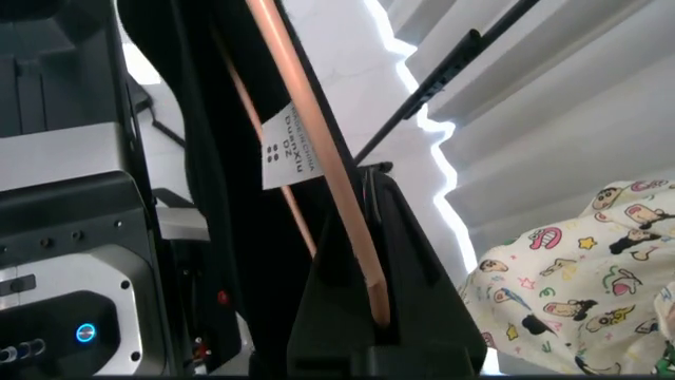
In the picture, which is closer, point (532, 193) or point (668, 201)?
point (668, 201)

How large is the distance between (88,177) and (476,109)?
1.290 meters

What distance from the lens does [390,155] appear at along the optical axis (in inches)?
54.51

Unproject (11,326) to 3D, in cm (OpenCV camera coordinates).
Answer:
(-27.2, 11.5, 27.8)

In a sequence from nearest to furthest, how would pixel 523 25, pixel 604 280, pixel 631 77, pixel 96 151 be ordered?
pixel 96 151 < pixel 604 280 < pixel 631 77 < pixel 523 25

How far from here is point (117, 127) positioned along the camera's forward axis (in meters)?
0.326

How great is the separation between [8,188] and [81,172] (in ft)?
0.190

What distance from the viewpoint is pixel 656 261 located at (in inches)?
15.79

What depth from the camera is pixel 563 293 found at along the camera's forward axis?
0.489 meters

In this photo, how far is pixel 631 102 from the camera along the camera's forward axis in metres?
0.820

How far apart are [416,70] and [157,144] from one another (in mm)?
1099

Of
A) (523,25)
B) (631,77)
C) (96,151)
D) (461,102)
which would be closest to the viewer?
(96,151)

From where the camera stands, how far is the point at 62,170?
0.304m

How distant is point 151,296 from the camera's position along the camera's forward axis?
1.029ft

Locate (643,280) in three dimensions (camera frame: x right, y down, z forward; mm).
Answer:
(375, 111, 409)

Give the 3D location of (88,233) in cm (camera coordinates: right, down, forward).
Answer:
(-23.6, 4.2, 31.8)

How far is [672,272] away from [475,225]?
1010 millimetres

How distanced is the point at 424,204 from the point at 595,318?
94.0 cm

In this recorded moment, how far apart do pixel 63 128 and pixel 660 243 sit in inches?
27.23

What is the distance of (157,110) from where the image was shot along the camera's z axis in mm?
1150

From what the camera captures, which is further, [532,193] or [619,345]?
[532,193]

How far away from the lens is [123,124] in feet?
1.103

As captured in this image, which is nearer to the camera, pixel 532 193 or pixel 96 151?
pixel 96 151
